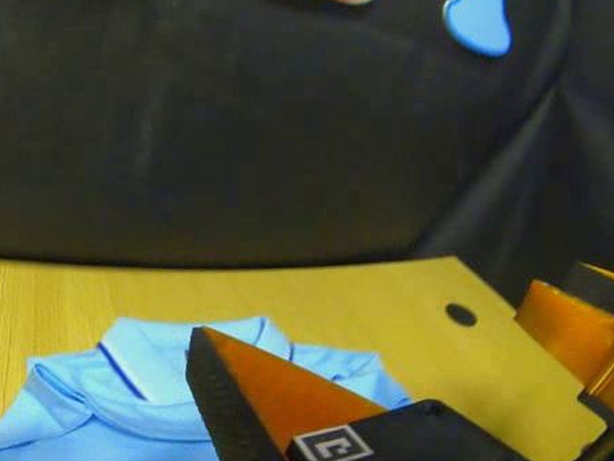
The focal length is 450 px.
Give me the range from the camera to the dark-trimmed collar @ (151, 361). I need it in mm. roughly 310 mm
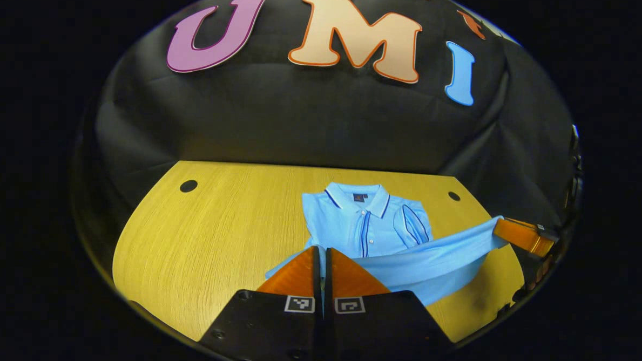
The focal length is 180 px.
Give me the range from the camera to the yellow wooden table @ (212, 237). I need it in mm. roughly 264 mm
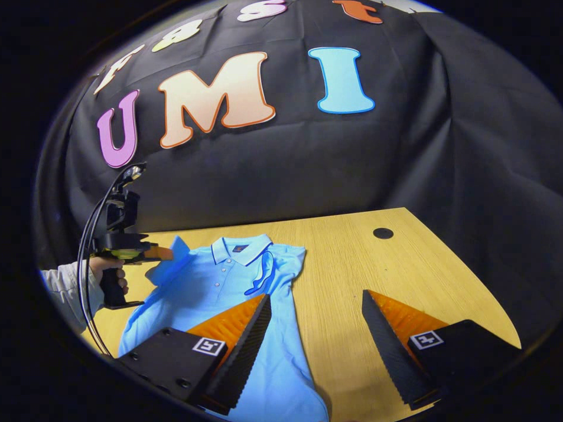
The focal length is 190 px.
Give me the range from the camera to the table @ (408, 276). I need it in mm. roughly 289 mm
